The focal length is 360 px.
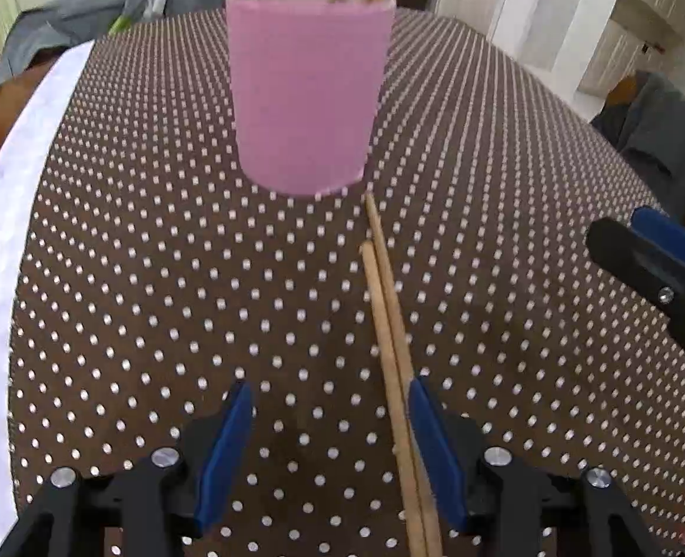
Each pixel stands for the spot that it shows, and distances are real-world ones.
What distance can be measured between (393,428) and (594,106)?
3565 millimetres

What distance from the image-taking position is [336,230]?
200 mm

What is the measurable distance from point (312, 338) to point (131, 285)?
0.099 metres

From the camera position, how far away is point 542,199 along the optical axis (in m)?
0.241

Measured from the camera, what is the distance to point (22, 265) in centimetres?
16.3

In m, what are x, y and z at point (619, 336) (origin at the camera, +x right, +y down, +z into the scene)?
(0.179, 0.034, 0.180)

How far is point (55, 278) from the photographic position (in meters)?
0.163

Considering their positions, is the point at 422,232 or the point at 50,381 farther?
the point at 422,232

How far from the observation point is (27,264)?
164mm

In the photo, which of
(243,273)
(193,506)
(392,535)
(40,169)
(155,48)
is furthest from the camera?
(155,48)

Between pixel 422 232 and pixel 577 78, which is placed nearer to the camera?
pixel 422 232

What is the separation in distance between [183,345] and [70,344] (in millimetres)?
66

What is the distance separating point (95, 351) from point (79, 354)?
0.033 feet

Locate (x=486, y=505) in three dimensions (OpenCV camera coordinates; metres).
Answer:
(0.032, 0.049, 0.064)

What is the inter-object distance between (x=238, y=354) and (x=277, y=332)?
0.068ft

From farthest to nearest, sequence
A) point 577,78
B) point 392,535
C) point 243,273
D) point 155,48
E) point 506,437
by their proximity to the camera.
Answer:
point 577,78, point 155,48, point 243,273, point 506,437, point 392,535

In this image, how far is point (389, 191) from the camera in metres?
0.224

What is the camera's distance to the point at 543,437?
0.473ft

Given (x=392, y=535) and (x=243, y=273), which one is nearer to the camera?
(x=392, y=535)

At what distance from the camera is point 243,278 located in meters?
0.177

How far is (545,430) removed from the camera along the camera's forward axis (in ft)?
0.479

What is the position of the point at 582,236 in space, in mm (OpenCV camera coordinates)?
(177, -32, 224)

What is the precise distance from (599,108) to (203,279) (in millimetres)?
3618
